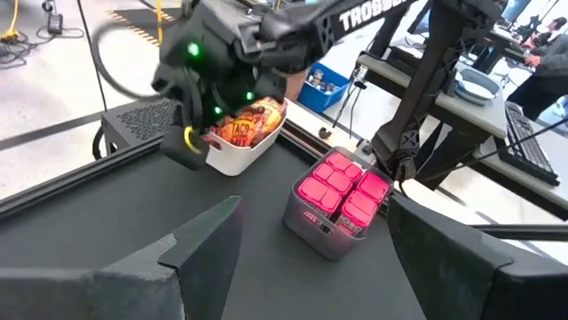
1. Do you need to move left to be aligned with the white bin at column 232, row 156?
Yes
2. How far must you still advance to be level with the white bin at column 232, row 156 (meters)?
Roughly 0.383 m
